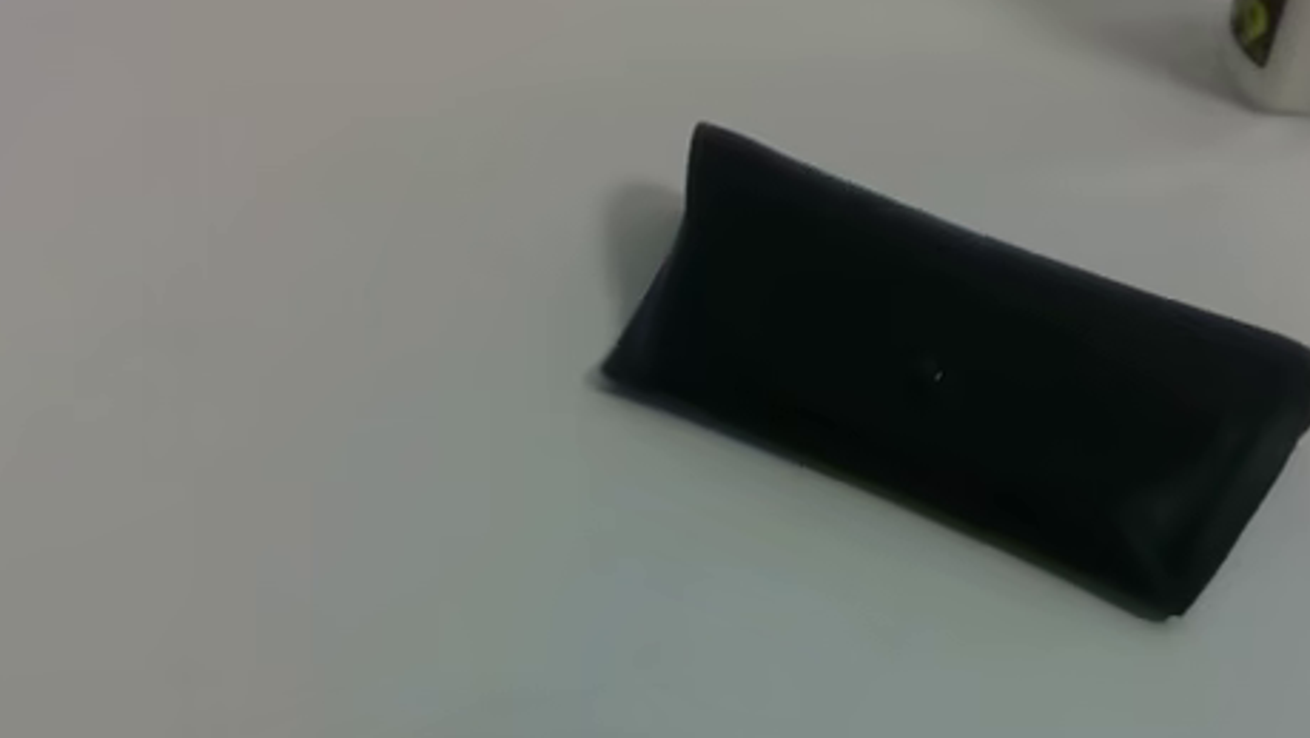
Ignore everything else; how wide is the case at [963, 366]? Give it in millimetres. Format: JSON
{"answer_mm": 64}
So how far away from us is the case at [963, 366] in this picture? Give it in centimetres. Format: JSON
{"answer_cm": 39.8}
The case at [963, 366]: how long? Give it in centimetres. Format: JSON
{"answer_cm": 14.9}
